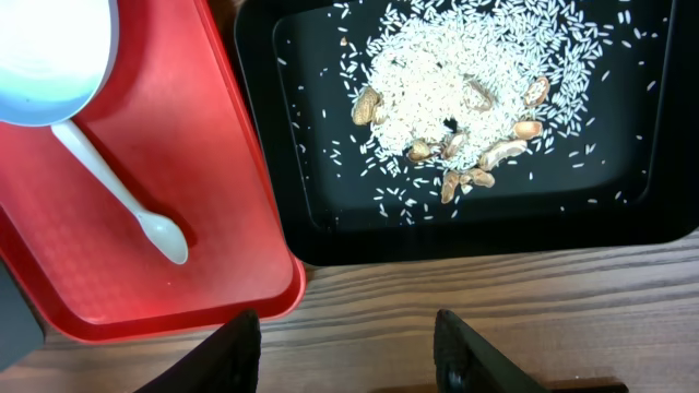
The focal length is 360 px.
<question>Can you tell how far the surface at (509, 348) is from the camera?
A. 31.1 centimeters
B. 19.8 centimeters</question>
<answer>A.</answer>
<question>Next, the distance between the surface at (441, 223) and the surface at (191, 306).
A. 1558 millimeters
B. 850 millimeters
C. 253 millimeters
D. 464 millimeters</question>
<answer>C.</answer>
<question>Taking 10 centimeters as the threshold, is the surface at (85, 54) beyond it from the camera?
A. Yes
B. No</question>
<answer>A.</answer>
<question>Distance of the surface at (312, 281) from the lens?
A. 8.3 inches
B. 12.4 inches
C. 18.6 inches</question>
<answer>B.</answer>
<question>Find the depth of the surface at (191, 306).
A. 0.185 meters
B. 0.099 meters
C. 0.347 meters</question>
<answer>C.</answer>
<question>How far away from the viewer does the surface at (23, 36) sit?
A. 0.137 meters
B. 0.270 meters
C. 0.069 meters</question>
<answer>B.</answer>
